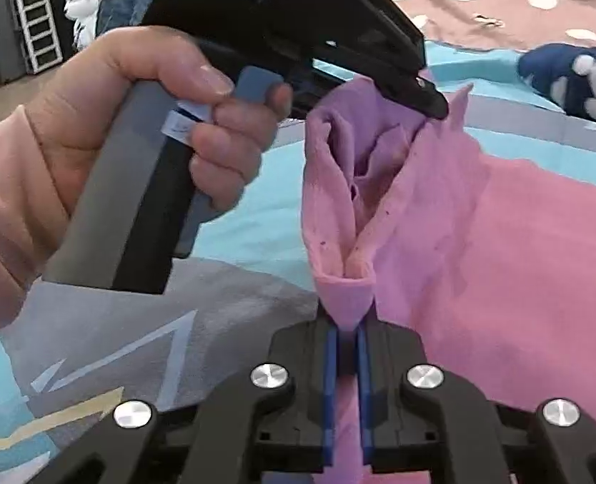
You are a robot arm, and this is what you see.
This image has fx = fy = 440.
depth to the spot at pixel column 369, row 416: 7.9 cm
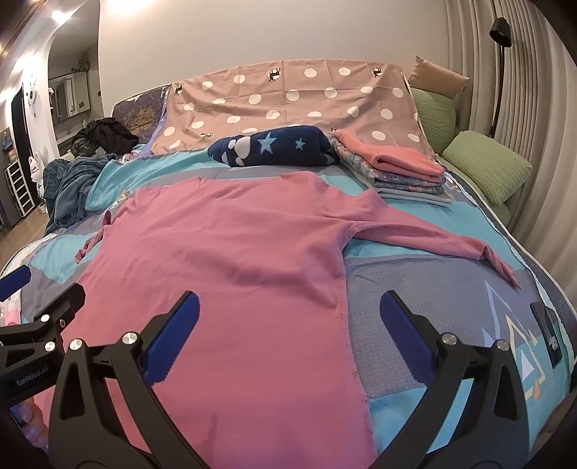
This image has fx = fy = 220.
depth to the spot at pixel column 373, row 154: 37.6 cm
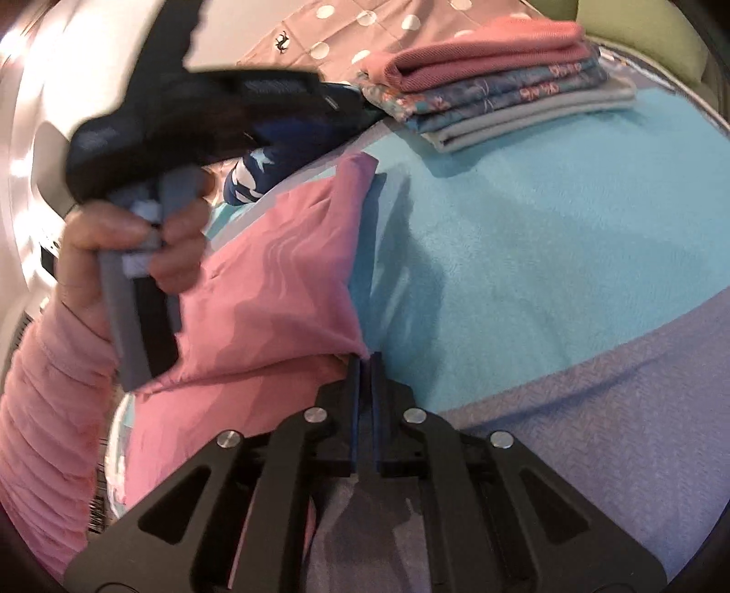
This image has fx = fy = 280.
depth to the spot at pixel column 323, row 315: 13.3 cm
